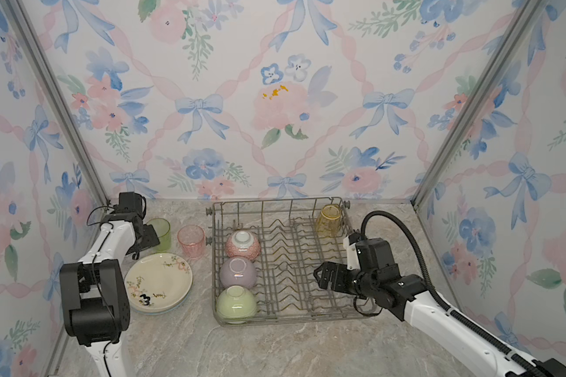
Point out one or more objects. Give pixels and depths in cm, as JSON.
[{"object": "watermelon plate blue rim", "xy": [169, 311], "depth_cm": 91.5}, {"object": "cream flamingo plate", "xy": [152, 282], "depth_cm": 97.9}, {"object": "pink glass tumbler", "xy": [190, 237], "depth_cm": 103.9}, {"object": "green ceramic bowl", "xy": [236, 304], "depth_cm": 88.7}, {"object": "lilac ceramic bowl", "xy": [234, 271], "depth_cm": 95.1}, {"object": "pink patterned bowl", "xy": [240, 243], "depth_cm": 103.6}]
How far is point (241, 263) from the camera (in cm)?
96.5
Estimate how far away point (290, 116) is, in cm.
101.3
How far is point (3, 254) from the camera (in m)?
0.732
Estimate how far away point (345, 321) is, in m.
0.933
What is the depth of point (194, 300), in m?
0.972
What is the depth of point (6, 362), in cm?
74.8
